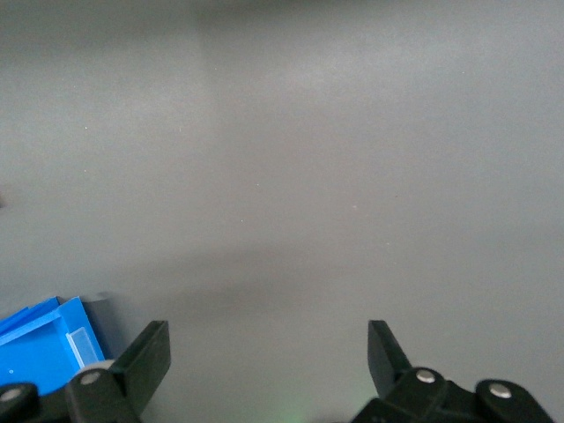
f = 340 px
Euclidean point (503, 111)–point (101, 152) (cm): 64.7
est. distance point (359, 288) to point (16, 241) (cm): 61.0
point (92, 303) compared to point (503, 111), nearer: point (503, 111)
